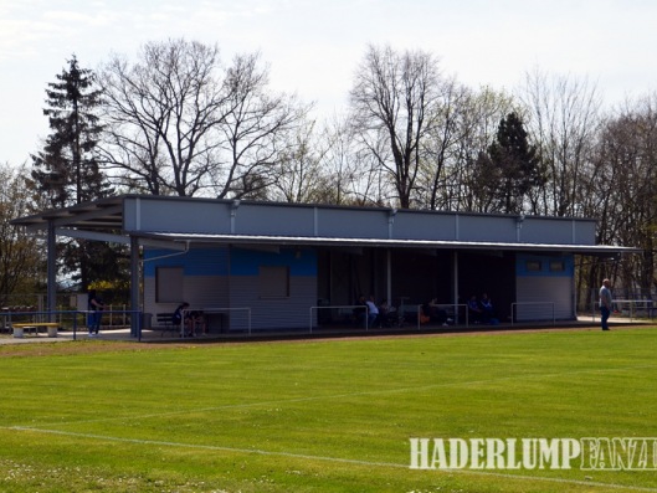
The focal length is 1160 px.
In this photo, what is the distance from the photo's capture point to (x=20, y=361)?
26604 millimetres

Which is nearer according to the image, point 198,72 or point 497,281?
point 497,281

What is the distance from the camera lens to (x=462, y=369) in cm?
2212

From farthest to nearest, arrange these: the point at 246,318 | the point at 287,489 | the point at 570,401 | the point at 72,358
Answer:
the point at 246,318
the point at 72,358
the point at 570,401
the point at 287,489

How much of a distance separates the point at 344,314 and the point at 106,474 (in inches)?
1350

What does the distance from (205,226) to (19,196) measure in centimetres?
2565

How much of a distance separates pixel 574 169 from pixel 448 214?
1096 inches

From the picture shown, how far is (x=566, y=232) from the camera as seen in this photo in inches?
2059

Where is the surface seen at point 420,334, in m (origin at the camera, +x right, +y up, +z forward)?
(3.01, -2.89, 38.12)

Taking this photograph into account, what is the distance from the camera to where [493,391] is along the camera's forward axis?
17731 mm

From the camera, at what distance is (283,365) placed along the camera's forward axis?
2386 cm

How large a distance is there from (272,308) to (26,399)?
2337cm

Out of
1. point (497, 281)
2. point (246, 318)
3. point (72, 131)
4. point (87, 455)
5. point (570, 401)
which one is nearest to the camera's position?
point (87, 455)

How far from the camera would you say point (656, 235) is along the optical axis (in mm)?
69038

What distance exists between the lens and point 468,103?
74253 millimetres

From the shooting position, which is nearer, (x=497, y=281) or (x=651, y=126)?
(x=497, y=281)

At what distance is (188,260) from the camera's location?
1627 inches

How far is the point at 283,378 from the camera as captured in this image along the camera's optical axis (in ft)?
68.4

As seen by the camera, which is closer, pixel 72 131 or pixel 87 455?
pixel 87 455

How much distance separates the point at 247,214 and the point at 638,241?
117ft

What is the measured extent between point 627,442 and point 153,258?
94.9ft

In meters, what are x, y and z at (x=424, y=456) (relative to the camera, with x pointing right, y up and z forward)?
(0.98, -2.16, 11.96)

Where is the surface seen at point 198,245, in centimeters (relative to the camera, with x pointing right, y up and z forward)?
(-447, 4, 3997)
